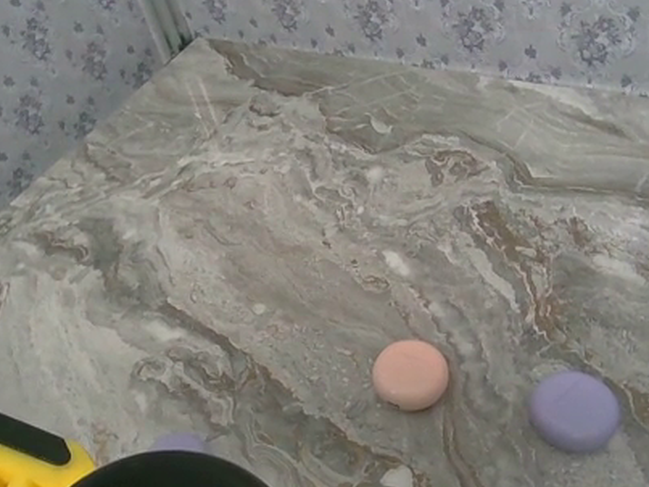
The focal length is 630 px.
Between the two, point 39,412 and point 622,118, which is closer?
point 39,412

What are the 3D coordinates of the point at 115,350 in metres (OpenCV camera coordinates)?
(-0.171, 0.088, 0.499)

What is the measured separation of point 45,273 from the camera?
1.909 feet

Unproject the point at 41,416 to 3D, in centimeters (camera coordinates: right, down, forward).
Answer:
(-22.1, 13.5, 46.6)

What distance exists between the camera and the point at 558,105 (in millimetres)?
598

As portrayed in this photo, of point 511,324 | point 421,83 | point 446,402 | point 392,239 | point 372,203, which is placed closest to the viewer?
point 446,402

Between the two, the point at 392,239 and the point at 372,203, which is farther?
the point at 372,203

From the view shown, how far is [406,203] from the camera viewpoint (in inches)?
21.60

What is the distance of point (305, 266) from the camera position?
52.1 centimetres

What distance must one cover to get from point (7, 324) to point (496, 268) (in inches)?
16.65

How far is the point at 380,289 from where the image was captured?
0.49 meters

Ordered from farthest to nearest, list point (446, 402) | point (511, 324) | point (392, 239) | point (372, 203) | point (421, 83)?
1. point (421, 83)
2. point (372, 203)
3. point (392, 239)
4. point (511, 324)
5. point (446, 402)

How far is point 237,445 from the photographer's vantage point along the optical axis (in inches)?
16.45

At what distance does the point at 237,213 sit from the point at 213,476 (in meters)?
0.49

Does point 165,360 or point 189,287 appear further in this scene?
point 189,287

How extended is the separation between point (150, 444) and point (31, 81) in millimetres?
509

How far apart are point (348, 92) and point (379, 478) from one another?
0.43 meters

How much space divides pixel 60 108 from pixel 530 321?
0.62 m

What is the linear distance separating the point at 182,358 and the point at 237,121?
0.31 m

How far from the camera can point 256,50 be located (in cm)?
79.1

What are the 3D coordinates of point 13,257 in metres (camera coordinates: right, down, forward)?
(-0.312, 0.013, 0.609)

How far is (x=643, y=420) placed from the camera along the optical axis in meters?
0.38

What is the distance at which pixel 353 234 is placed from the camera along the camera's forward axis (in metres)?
0.54
